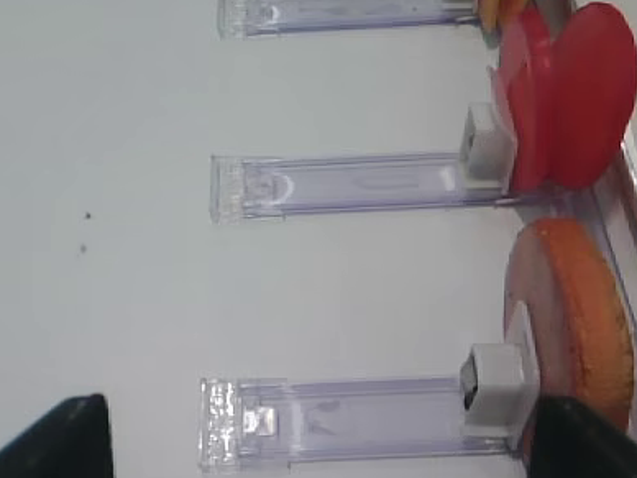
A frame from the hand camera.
(1) What depth would a depth sensor at the camera report for point (9, 174)? Answer in a sentence.
Solution: Point (9, 174) has a depth from the camera of 419 mm.
(2) What's the camera's distance to point (426, 138)? Answer in a sentence.
Solution: Looking through the camera, point (426, 138) is about 426 mm away.
(3) Quick one: depth of point (27, 73)? Answer in a sentence.
Solution: The z-distance from the camera to point (27, 73) is 464 mm.
(4) Which is at a greater distance from the camera, point (252, 212) or point (327, 473)? Answer in a sentence.
Solution: Measured from the camera, the farther of point (252, 212) and point (327, 473) is point (252, 212).
(5) does point (332, 390) sit further than 200 mm away from the lens
Solution: Yep
(6) Compute the depth of point (373, 314) in camera coordinates. Answer in a sentence.
Solution: The z-distance from the camera to point (373, 314) is 364 mm.
(7) How far from point (27, 73) is point (426, 138)? Answer in a sentence.
Solution: The real-world distance between point (426, 138) and point (27, 73) is approximately 231 mm.
